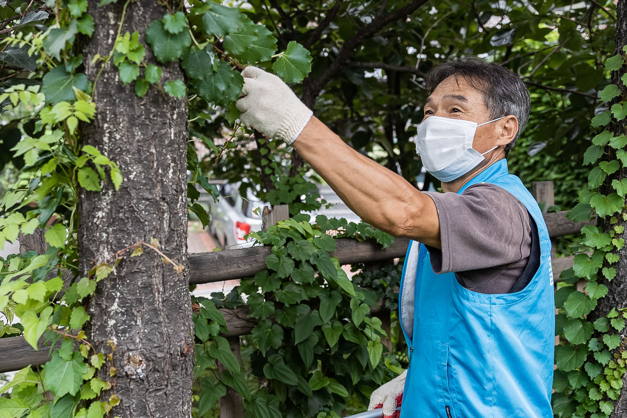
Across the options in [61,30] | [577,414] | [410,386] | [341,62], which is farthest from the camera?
[341,62]

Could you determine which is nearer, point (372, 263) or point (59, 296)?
point (59, 296)

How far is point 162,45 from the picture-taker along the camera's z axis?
4.70 feet

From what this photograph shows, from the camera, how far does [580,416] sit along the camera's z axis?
2.92 metres

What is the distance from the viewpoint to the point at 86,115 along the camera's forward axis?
4.60 ft

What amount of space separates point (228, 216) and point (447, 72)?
11.6 m

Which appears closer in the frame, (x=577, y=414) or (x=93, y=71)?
(x=93, y=71)

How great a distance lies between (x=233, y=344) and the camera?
271 centimetres

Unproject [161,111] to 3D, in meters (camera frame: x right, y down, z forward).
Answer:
(-0.33, -0.21, 1.52)

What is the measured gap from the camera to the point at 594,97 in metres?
4.04

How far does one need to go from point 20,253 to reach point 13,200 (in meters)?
0.43

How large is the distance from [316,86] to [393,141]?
4.93 ft

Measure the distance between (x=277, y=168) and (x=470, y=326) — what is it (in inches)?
51.4

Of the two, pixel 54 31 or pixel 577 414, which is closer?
pixel 54 31

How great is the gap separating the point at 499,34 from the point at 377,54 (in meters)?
0.67

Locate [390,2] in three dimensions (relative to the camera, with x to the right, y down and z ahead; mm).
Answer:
(427, -1193, 4238)

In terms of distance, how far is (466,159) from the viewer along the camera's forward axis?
2284 millimetres

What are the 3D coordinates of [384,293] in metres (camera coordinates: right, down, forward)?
(0.28, 0.35, 3.04)

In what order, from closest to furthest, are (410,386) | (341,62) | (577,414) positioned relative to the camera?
(410,386) < (577,414) < (341,62)

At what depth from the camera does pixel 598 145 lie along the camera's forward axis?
2.86m

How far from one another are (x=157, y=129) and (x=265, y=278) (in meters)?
1.19

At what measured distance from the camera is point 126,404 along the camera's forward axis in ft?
5.10

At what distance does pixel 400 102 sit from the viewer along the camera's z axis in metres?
4.67
